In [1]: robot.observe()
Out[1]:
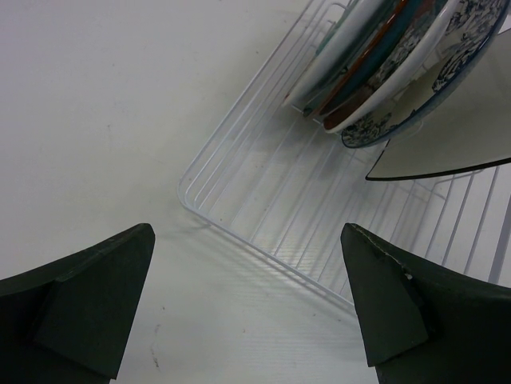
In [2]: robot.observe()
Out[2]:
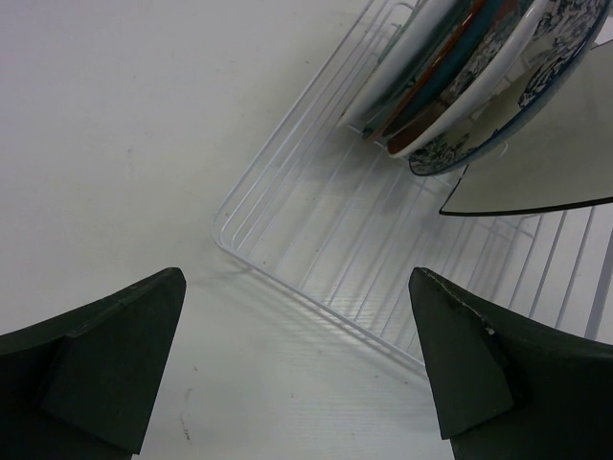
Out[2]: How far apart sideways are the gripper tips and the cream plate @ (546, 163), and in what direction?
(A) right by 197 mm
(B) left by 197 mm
A
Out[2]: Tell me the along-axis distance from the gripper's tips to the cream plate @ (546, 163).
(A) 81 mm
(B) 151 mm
B
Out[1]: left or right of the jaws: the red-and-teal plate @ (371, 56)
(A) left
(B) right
B
